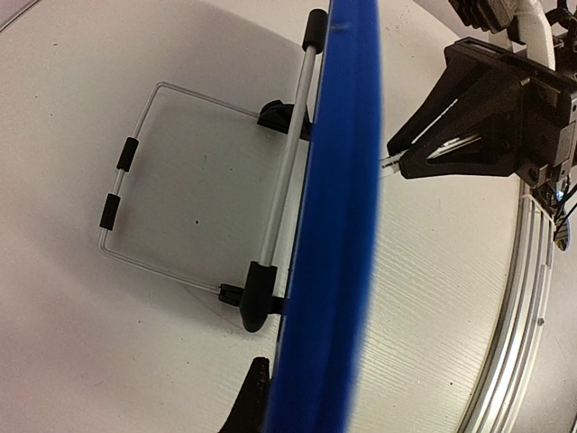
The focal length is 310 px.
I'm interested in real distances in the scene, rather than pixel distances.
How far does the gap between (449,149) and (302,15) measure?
0.933 ft

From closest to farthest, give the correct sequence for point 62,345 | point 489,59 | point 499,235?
point 489,59, point 62,345, point 499,235

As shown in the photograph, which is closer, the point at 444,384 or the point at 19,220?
the point at 19,220

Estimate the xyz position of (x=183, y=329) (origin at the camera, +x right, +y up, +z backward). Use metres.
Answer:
(-0.073, -0.089, -0.212)

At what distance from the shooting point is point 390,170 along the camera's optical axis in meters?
0.163

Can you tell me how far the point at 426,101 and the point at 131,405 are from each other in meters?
0.296

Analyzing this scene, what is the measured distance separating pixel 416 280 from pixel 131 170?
27.8 centimetres

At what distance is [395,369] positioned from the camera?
0.244 meters

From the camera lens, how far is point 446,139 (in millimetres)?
146

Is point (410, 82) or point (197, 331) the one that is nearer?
point (197, 331)

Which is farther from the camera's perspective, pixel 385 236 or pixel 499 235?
pixel 499 235

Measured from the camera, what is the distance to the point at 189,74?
0.892ft

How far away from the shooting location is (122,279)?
209 millimetres

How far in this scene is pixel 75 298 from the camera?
195 mm

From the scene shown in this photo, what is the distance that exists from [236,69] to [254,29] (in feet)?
0.228

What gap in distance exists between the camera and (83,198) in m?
0.216

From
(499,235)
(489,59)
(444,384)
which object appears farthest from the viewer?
(499,235)

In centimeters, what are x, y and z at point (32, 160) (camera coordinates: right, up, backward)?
(-22.3, 4.5, -21.0)

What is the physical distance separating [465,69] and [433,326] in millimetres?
235

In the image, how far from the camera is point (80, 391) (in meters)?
0.175

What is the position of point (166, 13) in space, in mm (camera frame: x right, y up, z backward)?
(-132, 227, -287)

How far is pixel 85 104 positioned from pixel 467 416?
514 millimetres

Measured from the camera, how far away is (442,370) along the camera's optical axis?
0.839ft
